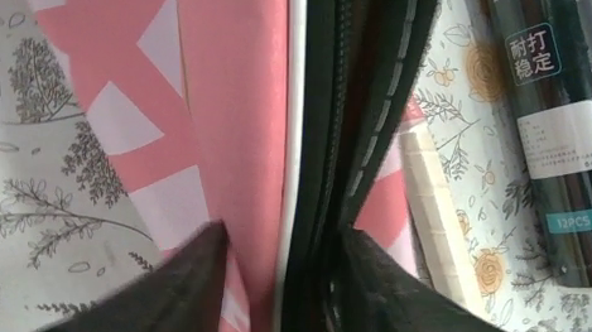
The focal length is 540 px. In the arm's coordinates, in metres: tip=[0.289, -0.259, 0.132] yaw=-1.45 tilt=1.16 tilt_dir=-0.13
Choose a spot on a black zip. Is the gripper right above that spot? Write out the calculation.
Black zip: pixel (386, 78)
Where the gripper would land: (285, 240)
Error right in the image ~ 0.004 m
Error up in the image ~ 0.035 m
Image right, in the arm's axes = (cos(yaw), sin(yaw)) = (cos(-1.45), sin(-1.45)) = (0.121, -0.993)
Image up, in the arm's axes = (-sin(yaw), cos(yaw)) = (0.993, 0.121)
Move = error right * image right + error up * image up = 0.004 * (0.121, -0.993) + 0.035 * (0.993, 0.121) = (0.035, 0.000) m
New position = tip + move = (0.289, -0.259) + (0.035, 0.000) = (0.324, -0.259) m
Distance to move = sqrt(0.035**2 + 0.000**2) = 0.035 m
Lined up (within 0.02 m)? 0.035 >= 0.02, so no
